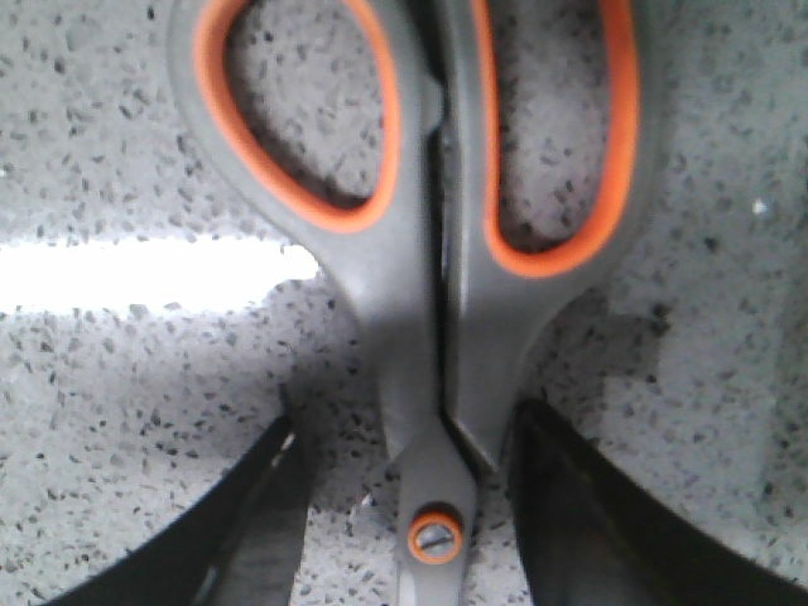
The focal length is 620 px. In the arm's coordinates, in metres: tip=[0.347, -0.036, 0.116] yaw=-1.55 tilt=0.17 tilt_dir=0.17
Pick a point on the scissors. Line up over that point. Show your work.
Scissors: pixel (447, 371)
Spot straight below the gripper: (412, 457)
Offset right in the image ~ 0.006 m
Offset up in the image ~ 0.018 m
Image right, in the arm's axes = (cos(yaw), sin(yaw)) = (cos(-1.55), sin(-1.55)) = (0.021, -1.000)
Image up, in the arm's axes = (-sin(yaw), cos(yaw)) = (1.000, 0.021)
Move = offset right * image right + offset up * image up = 0.006 * (0.021, -1.000) + 0.018 * (1.000, 0.021) = (0.018, -0.006) m
New position = tip + move = (0.347, -0.036) + (0.018, -0.006) = (0.365, -0.042) m
Length of the move = sqrt(0.018**2 + (-0.006)**2) = 0.019 m
Already lined up (within 0.02 m)? 0.019 < 0.02, so yes
